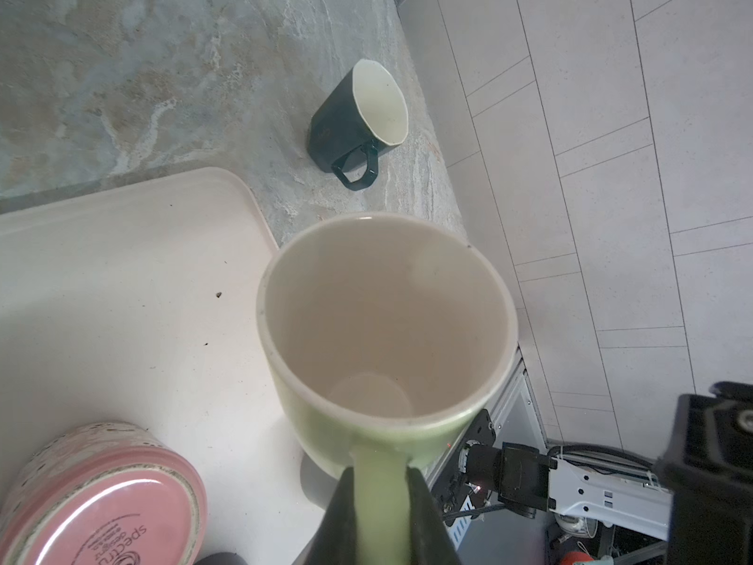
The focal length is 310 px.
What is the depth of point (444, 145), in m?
0.686
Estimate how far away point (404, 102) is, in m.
0.367
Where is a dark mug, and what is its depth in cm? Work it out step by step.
Pixel: (361, 122)
Endpoints: (326, 98), (392, 148)
Size in the image = √((392 − 326)² + (148 − 98)²) = 83 px
Actual size ≈ 8.6 cm
Depth = focal length × actual size ÷ size in the image = 310 × 8.6 ÷ 83 = 32.1 cm
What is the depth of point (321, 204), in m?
0.410
